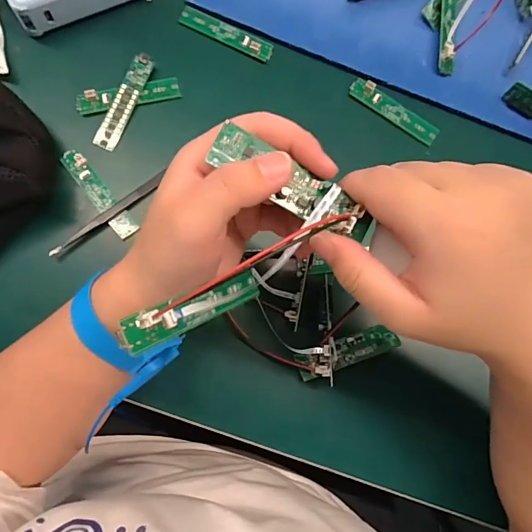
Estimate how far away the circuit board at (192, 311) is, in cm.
21.0
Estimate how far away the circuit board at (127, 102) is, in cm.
34.7
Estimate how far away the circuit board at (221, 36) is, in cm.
36.2
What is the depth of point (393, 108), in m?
0.358
